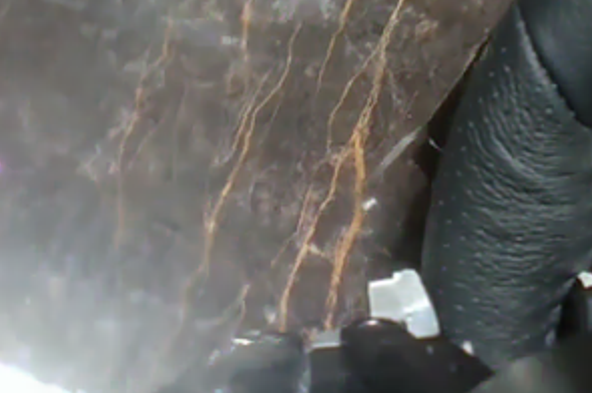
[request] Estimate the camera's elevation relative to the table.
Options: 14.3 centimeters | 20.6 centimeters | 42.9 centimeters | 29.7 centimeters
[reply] 29.7 centimeters
